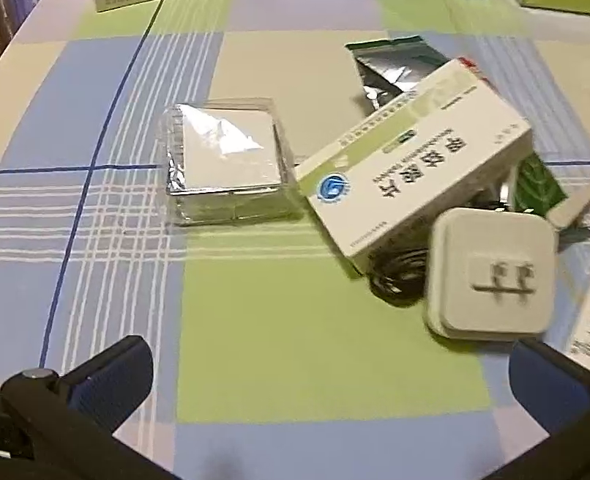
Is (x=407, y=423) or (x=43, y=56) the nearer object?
(x=407, y=423)

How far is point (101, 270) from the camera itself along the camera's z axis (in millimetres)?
294

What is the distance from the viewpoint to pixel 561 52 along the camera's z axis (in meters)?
0.457

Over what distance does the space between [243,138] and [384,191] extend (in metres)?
0.090

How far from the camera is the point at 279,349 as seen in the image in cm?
26.5

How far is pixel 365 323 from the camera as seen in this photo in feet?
0.903

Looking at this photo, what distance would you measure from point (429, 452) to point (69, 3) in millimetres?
523

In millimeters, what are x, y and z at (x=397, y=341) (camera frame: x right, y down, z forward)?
(51, 51, 268)

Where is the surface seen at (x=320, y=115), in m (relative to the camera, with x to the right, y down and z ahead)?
(0.018, -0.089, 0.383)

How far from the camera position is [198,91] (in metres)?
0.400

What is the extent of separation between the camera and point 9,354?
0.840 feet

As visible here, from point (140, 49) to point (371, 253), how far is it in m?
0.289

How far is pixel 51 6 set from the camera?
0.493m

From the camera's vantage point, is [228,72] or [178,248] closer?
[178,248]

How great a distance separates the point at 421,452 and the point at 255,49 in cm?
34.3

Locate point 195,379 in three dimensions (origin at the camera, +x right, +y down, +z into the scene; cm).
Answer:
(-4.8, 6.6, 25.3)

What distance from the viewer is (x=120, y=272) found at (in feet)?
0.964

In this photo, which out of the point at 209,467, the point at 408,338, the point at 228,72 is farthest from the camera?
the point at 228,72

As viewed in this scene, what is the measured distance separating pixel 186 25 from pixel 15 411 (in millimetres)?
446

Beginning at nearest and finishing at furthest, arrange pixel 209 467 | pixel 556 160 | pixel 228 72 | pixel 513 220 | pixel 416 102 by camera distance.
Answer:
pixel 209 467 → pixel 513 220 → pixel 416 102 → pixel 556 160 → pixel 228 72

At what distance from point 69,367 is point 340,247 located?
0.500 feet

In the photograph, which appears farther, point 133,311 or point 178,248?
point 178,248

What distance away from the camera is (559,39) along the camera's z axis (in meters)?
0.473
